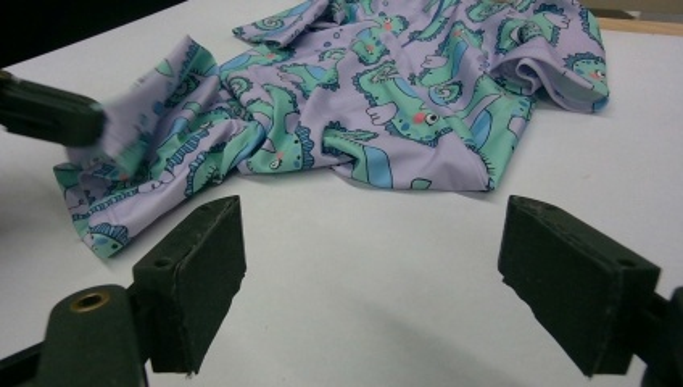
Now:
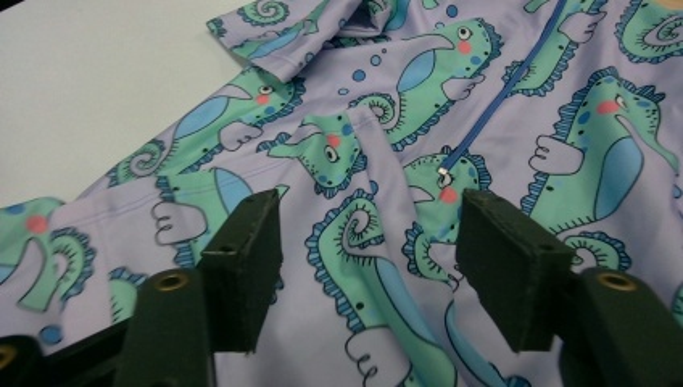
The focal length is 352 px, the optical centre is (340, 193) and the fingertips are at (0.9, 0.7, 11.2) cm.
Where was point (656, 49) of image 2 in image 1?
[484, 16]
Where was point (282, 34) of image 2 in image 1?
[280, 28]
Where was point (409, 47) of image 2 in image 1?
[356, 27]
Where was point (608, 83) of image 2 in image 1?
[458, 25]
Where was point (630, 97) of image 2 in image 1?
[469, 33]
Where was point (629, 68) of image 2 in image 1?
[471, 24]
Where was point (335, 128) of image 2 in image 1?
[313, 62]
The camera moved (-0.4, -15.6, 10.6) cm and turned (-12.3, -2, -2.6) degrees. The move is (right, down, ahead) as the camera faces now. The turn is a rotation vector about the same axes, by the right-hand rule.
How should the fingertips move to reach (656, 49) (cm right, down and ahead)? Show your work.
Match in image 1: (484, 16)
Lens distortion: small
Corrected for the turn = (484, 16) rotated by (12.3, 2, 2.6) degrees = (533, -88)
Disparity in y = -88 - 49 = -137 px
Pixels from centre = -88 - 193 = -281 px
Depth = (focal length · move down - pixels from centre · move ahead) / disparity = (352 · (-15.6) - (-281) · 10.6) / (-137) = (-5491.2 - (-2978.6)) / (-137) = -2512.6 / (-137) = 18.3 cm
Right of the camera ≈ 16.6 cm
Down from the camera ≈ -7.6 cm
Offset = (right, down, depth) - fingertips = (16.6, -7.6, 18.3) - (0.9, 0.7, 11.2) = (15.7, -8.3, 7.1) cm
Would the fingertips close on that exact spot? no
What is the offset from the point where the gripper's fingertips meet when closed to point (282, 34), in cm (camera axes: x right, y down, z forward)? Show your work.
Match in image 1: (280, 28)
Lens distortion: small
Corrected for the turn = (280, 28) rotated by (12.3, 2, 2.6) degrees = (296, -78)
Disparity in y = -78 - 34 = -112 px
Pixels from centre = -78 - 193 = -271 px
Depth = (focal length · move down - pixels from centre · move ahead) / disparity = (352 · (-15.6) - (-271) · 10.6) / (-112) = (-5491.2 - (-2872.6)) / (-112) = -2618.6 / (-112) = 23.4 cm
Right of the camera = (x - centre x) · depth / focal length = (282 - 340) · 23.4 / 352 = -3.9 cm
Down from the camera = (y - centre y) · depth / focal length = (34 - 193) · 23.4 / 352 = -10.6 cm
Offset = (right, down, depth) - fingertips = (-3.9, -10.6, 23.4) - (0.9, 0.7, 11.2) = (-4.8, -11.3, 12.2) cm
Would the fingertips close on that exact spot? no
